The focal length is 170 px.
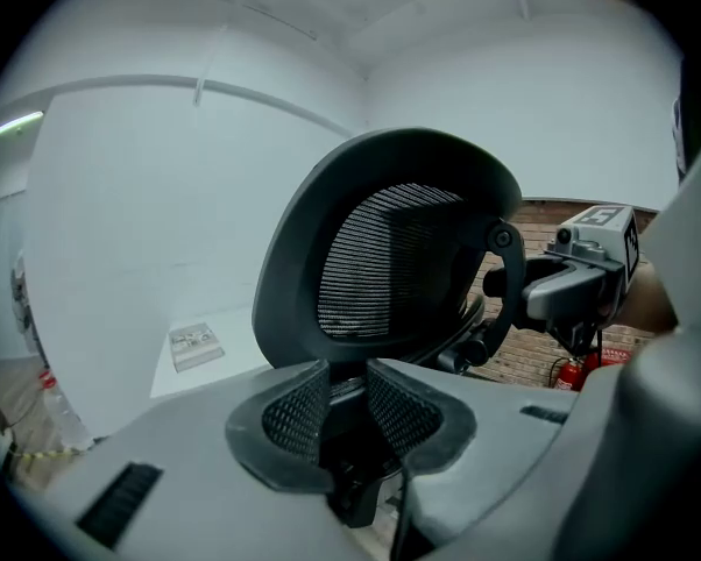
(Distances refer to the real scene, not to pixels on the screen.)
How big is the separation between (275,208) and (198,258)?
21.66 inches

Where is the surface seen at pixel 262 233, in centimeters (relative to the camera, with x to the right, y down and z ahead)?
(-54.6, -29.2, 100.4)

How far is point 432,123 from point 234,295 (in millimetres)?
1879

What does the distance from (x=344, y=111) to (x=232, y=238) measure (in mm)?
1452

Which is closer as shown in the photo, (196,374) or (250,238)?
(196,374)

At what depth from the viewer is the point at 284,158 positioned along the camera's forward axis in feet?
3.265

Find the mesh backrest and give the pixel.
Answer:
[394,258]

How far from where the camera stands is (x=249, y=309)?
95.0 cm

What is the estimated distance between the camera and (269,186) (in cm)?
97.2

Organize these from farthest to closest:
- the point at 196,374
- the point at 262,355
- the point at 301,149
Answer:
the point at 301,149 > the point at 262,355 > the point at 196,374

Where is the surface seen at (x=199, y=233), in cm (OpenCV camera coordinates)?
(-80.6, -24.7, 75.1)

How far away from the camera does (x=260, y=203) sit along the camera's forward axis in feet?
3.139

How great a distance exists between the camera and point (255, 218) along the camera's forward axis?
0.956 m

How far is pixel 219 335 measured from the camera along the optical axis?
0.628 metres

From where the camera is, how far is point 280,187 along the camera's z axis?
1024 mm

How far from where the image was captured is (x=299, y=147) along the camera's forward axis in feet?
3.436

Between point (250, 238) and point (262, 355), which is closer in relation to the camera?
point (262, 355)

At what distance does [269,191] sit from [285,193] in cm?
11.5
